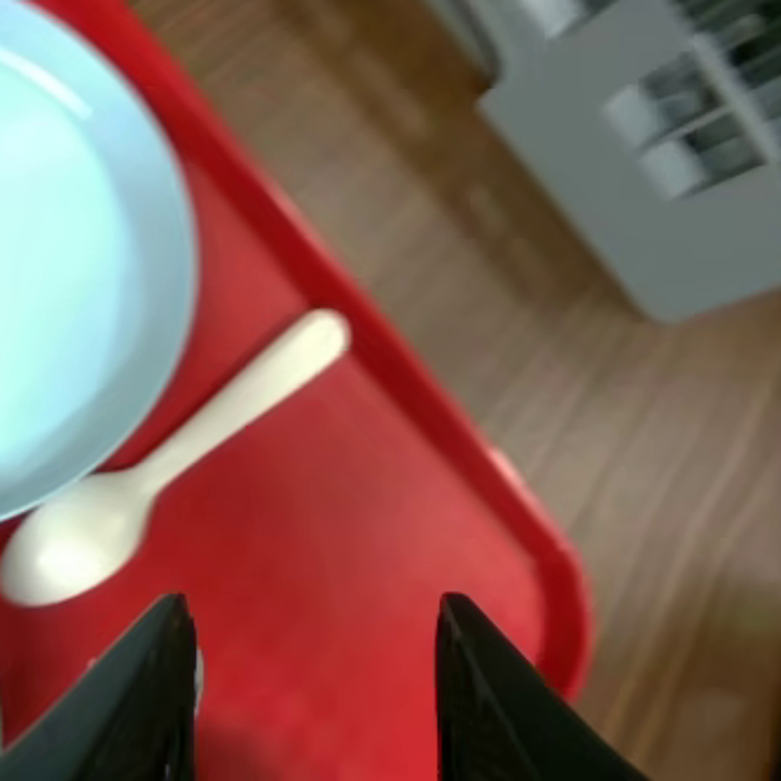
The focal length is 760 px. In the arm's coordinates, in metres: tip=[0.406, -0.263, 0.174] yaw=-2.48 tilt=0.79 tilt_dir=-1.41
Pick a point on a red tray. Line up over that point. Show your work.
Red tray: at (358, 510)
Where the gripper would land: (86, 565)
Error right in the image ≈ 0.108 m
Error up in the image ≈ 0.020 m
Image right, in the arm's axes = (cos(yaw), sin(yaw)) = (cos(-2.48), sin(-2.48)) = (-0.789, -0.614)
Image up, in the arm's axes = (-sin(yaw), cos(yaw)) = (0.614, -0.789)
Move = error right * image right + error up * image up = 0.108 * (-0.789, -0.614) + 0.020 * (0.614, -0.789) = (-0.073, -0.082) m
Target = tip + move = (0.406, -0.263) + (-0.073, -0.082) = (0.333, -0.345) m
Distance to move = sqrt((-0.073)^2 + (-0.082)^2) = 0.110 m
Lined up to begin with (within 0.02 m)? 0.110 >= 0.02, so no
